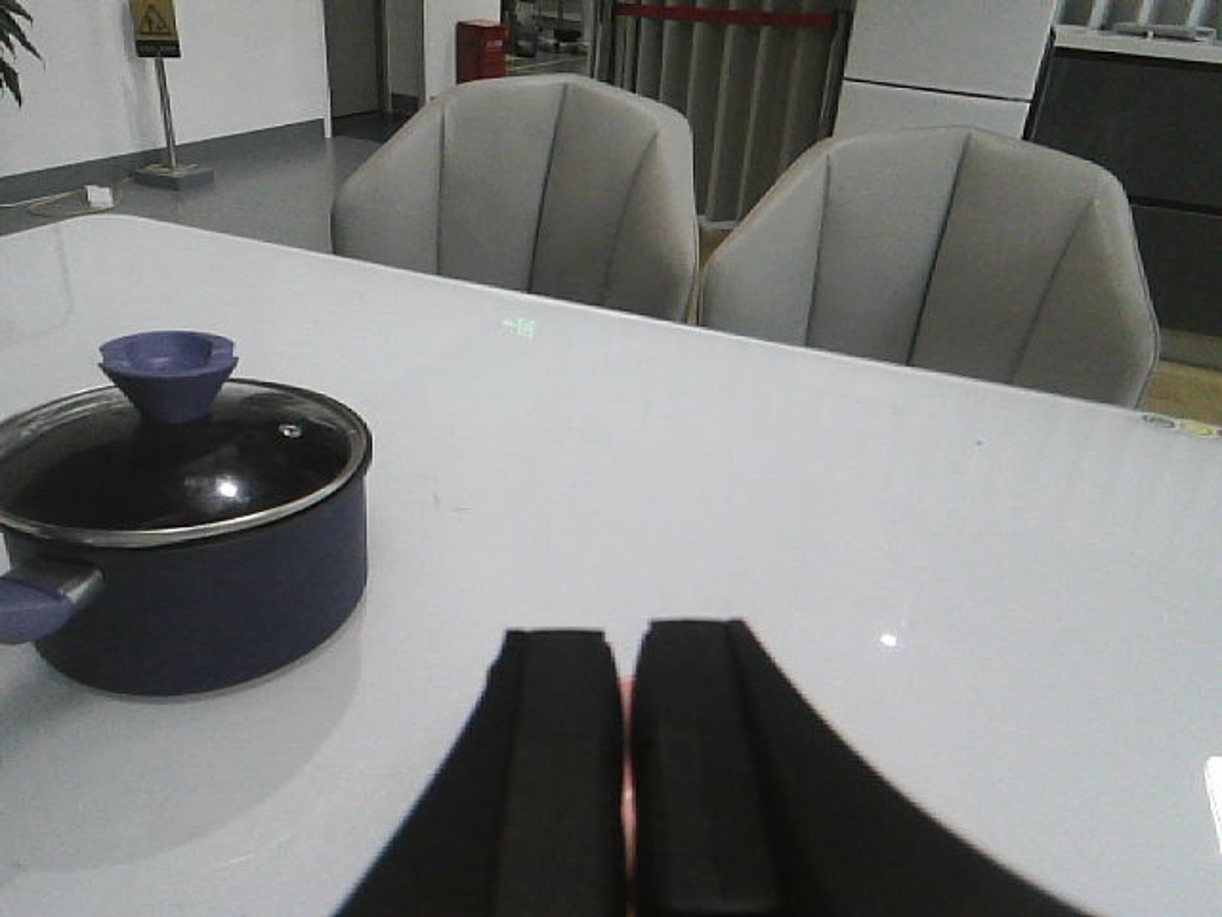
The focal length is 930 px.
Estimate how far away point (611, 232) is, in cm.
111.6
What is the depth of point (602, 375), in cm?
77.1
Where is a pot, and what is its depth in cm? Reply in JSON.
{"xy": [184, 501], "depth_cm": 39.6}
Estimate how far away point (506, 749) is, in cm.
8.7
